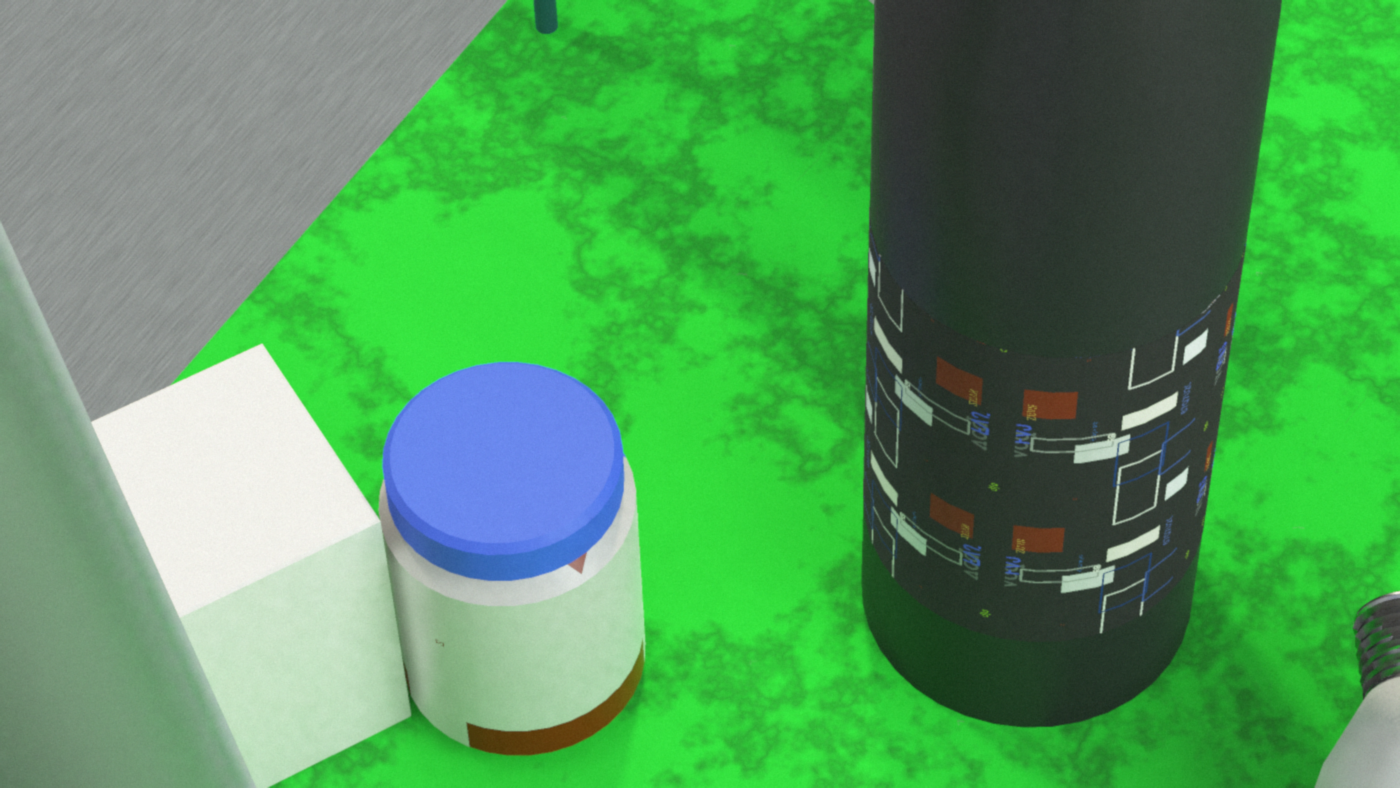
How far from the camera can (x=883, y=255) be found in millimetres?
835

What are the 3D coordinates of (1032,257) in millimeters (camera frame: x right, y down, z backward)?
(73, -30, -792)

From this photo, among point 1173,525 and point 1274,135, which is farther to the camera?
point 1274,135

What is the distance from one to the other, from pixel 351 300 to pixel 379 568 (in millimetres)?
160

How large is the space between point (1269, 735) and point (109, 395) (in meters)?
1.121

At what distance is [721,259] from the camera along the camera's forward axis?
104.0cm

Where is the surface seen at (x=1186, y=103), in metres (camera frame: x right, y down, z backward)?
(0.102, -0.061, -0.759)

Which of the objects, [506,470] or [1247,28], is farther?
[506,470]

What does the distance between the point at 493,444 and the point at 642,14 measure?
0.253m

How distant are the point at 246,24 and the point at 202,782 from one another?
1579mm

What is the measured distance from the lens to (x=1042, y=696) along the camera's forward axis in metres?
0.929

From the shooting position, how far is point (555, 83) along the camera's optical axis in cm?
108.3

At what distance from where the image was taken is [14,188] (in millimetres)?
2046

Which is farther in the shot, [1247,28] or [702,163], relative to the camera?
[702,163]

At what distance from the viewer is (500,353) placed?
1.021 m

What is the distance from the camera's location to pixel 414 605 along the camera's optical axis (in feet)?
2.938

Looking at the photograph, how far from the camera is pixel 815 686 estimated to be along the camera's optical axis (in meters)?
0.950
